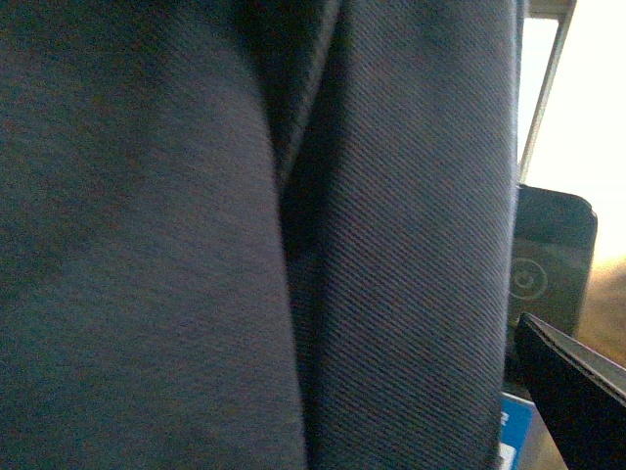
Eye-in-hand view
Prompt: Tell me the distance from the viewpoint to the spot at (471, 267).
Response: Approximately 2.6 in.

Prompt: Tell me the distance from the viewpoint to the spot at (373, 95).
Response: Approximately 2.4 in.

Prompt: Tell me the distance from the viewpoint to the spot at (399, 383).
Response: Approximately 2.6 in.

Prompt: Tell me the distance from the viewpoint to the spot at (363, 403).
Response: Approximately 2.6 in.

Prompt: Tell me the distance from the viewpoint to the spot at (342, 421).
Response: Approximately 2.6 in.

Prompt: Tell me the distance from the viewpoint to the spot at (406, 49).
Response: Approximately 2.5 in.

